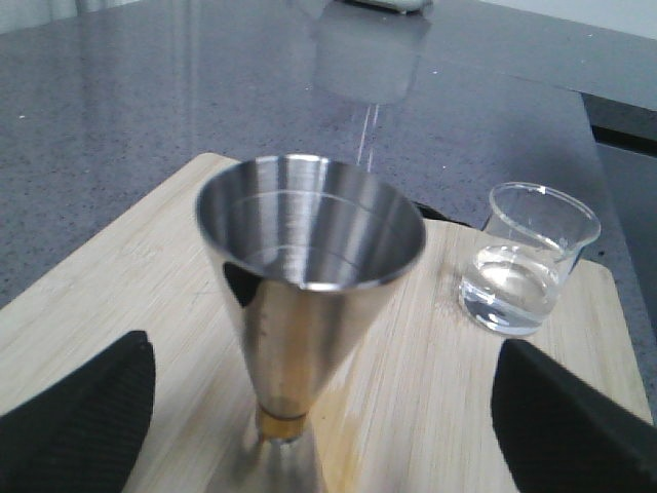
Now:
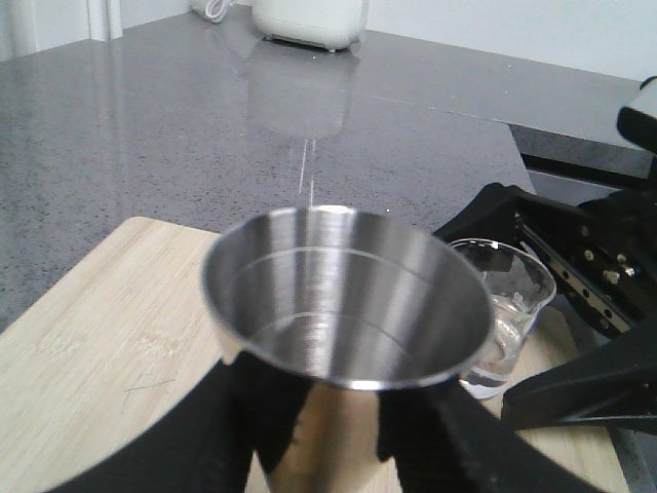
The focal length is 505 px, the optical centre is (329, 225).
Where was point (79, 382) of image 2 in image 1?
[155, 282]
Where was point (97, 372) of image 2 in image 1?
[170, 276]
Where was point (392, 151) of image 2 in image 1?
[455, 112]
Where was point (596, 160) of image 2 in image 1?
out of view
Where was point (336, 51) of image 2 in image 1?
[407, 13]
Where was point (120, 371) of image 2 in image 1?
[189, 277]
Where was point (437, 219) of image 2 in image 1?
[494, 178]
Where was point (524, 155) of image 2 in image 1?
[595, 127]
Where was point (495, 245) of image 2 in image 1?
[542, 190]
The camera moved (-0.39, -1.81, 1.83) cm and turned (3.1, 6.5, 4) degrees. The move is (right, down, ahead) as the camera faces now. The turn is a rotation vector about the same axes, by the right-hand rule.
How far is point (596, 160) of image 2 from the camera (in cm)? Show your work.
Match in image 1: out of view, so can't triangulate
Depth by eye ≈ 70.5 cm
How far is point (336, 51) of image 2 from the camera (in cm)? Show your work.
Match in image 1: (407, 13)
Lens distortion: small
With the camera's turn undone = (407, 13) rotated by (-3.1, -6.5, -4) degrees = (335, 43)
Shift in y = 43 - 51 = -8 px, too small to triangulate
Depth by eye ≈ 94.9 cm
